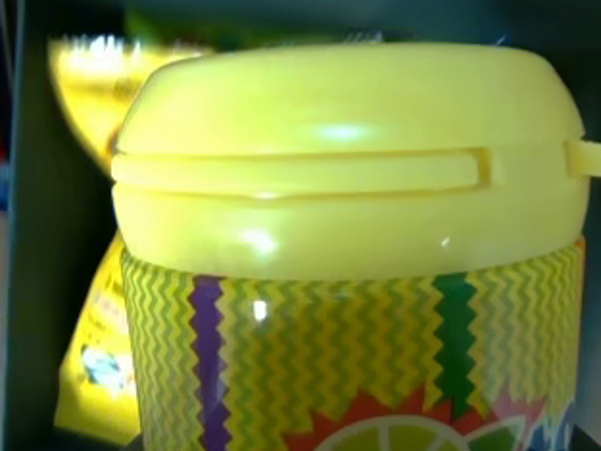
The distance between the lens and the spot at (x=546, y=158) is 6 cm.
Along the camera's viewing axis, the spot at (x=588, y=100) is 23 cm out.
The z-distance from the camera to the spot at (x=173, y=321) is 6 cm.
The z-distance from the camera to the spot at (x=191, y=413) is 6 cm.
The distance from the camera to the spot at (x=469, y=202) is 6 cm.
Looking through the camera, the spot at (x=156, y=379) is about 6 cm away.
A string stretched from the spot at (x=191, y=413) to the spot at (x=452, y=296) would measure 3 cm.
